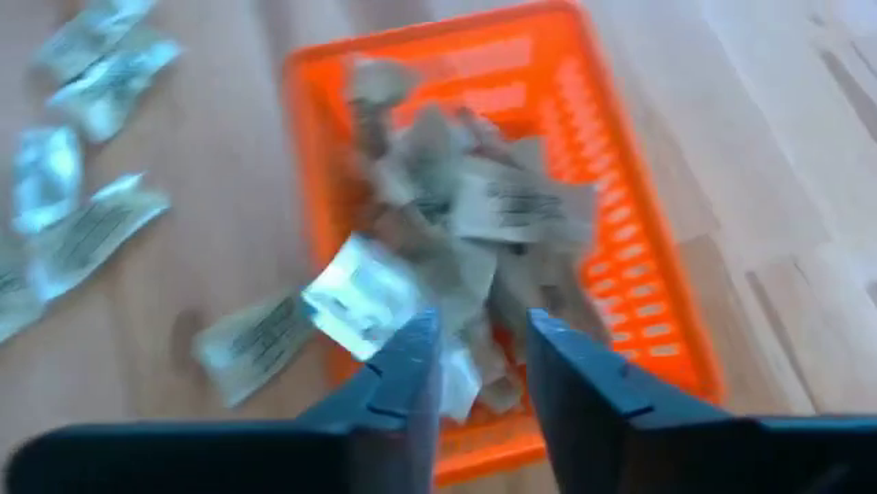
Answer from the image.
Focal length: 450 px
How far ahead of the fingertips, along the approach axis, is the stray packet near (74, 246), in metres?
about 0.090m
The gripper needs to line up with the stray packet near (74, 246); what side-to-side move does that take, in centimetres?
left: 17.8cm
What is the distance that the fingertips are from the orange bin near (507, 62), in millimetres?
about 123mm
